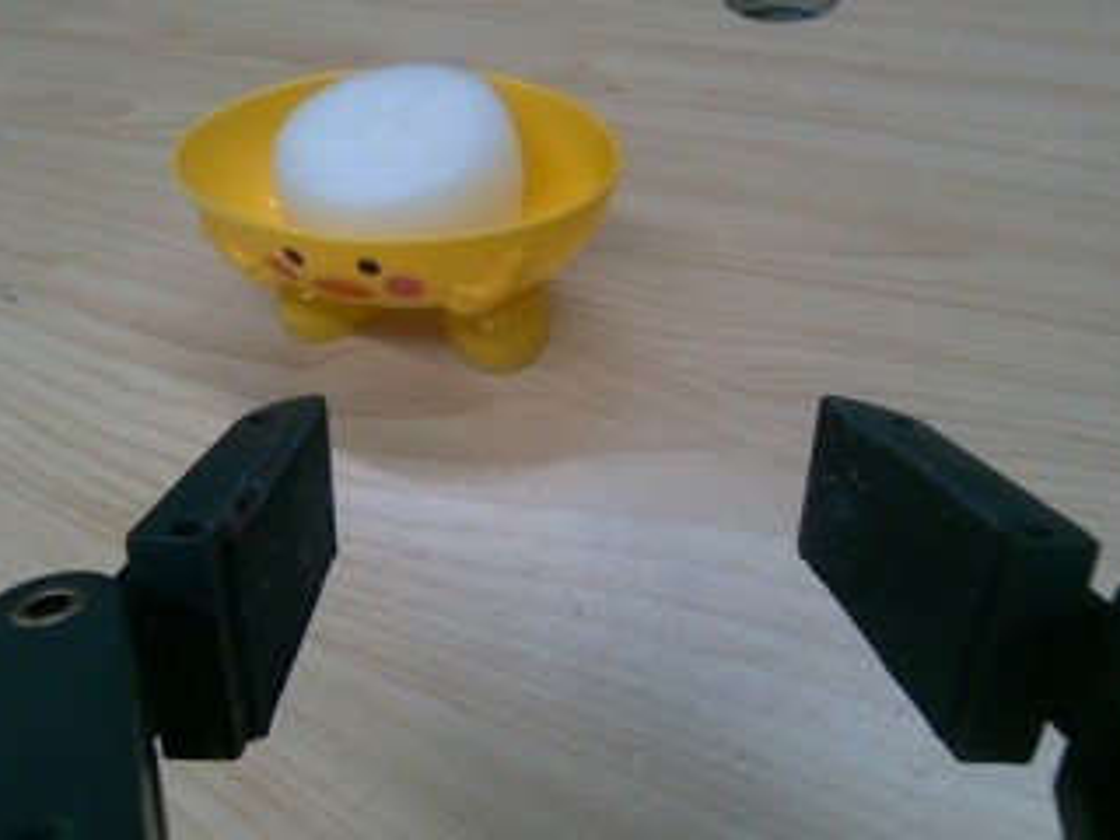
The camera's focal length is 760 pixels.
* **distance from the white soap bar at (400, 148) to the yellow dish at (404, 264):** 3.0cm
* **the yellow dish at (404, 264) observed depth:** 18.2cm
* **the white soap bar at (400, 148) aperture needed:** 6.3cm
